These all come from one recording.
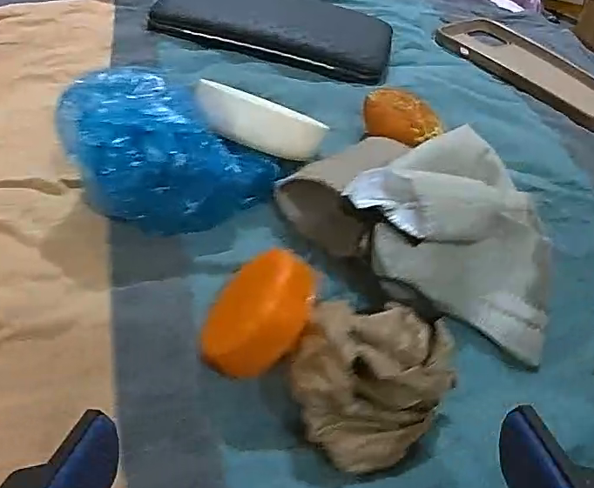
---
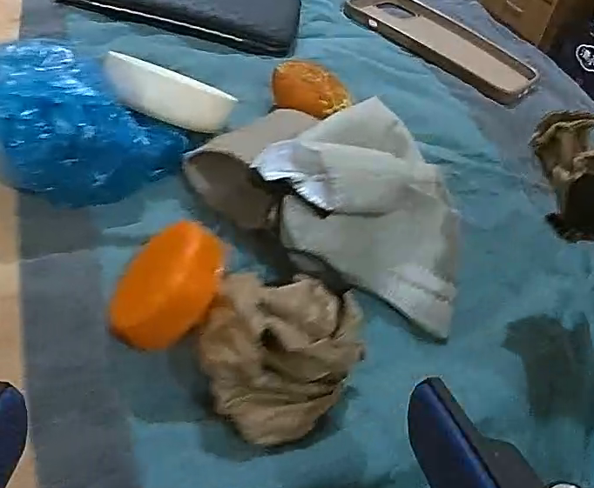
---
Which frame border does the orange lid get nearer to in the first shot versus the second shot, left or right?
right
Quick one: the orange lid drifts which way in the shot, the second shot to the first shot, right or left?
right
